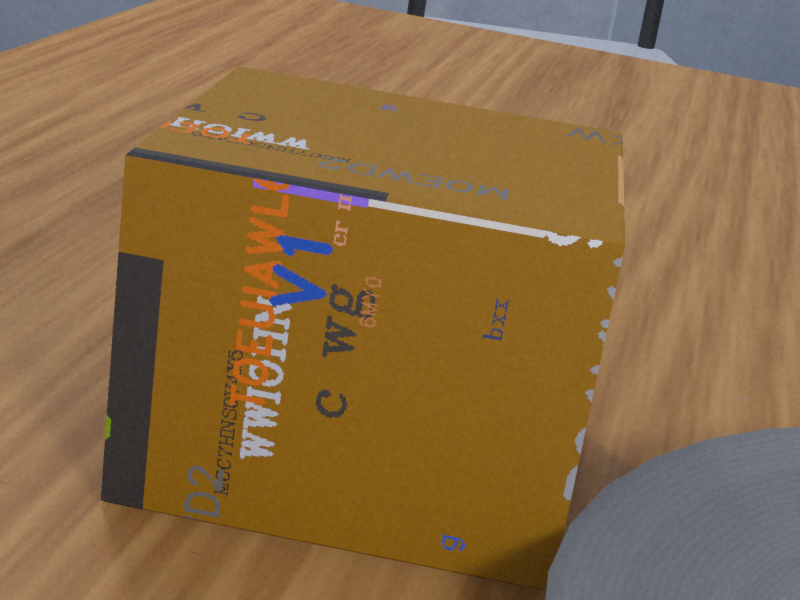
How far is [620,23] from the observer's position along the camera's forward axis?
3.568m

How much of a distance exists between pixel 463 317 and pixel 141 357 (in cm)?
7.3

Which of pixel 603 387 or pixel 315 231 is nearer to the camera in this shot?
pixel 315 231

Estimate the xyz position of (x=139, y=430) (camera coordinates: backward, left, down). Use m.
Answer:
(-0.317, 0.059, 0.030)

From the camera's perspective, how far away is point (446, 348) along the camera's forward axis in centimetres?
29.9

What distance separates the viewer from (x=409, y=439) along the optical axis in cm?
30.8

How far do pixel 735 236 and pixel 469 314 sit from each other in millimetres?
323

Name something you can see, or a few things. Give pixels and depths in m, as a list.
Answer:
- box (363, 321): 0.300 m

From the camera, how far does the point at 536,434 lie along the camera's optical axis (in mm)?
303

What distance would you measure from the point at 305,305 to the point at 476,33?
2.170 feet

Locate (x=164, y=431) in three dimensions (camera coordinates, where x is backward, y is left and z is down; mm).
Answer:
(-316, 53, 30)

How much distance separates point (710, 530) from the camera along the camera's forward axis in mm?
326

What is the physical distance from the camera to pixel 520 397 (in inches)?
11.84

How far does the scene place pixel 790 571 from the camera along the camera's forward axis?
0.323m

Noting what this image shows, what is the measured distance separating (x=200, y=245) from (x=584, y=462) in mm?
135

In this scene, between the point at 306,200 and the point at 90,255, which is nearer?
the point at 306,200

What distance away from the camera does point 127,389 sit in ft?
1.029

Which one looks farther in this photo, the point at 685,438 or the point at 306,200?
the point at 685,438
